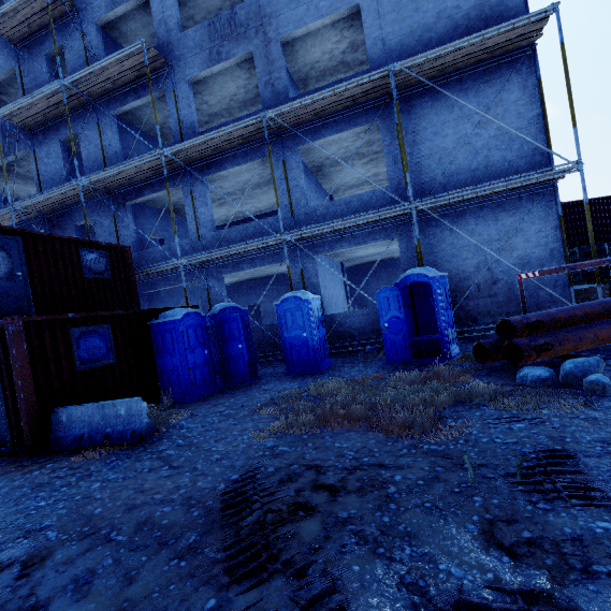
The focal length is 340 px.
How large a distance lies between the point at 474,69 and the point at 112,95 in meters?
14.0

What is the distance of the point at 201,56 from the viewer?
13.7 meters

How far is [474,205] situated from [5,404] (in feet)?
42.4

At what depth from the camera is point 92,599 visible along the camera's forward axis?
2.58m

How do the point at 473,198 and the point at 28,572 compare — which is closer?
the point at 28,572

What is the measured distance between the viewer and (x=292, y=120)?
1203 cm

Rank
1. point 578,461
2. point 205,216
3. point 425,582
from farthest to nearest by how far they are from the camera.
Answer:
point 205,216 → point 578,461 → point 425,582

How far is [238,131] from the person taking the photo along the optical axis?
1208 centimetres

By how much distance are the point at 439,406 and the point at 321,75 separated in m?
16.1

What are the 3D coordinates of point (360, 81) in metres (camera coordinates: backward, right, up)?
(-10.36, 1.57, 6.55)

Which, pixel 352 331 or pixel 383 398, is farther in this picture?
pixel 352 331

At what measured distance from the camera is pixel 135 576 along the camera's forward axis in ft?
9.08

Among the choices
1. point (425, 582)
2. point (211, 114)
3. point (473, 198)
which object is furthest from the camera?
point (211, 114)

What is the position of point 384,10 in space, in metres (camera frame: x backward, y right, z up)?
(-11.78, 2.58, 9.71)

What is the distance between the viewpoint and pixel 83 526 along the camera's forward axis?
11.3 feet

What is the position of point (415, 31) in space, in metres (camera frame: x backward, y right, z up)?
(-11.56, 3.50, 8.82)

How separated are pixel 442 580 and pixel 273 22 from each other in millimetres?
16215

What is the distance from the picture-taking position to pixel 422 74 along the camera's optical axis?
10.9 metres

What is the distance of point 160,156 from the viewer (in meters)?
12.7

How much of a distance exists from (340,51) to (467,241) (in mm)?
9908

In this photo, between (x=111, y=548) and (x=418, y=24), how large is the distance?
1512 cm

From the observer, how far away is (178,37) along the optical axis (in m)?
13.9

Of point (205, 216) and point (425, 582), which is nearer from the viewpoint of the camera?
point (425, 582)
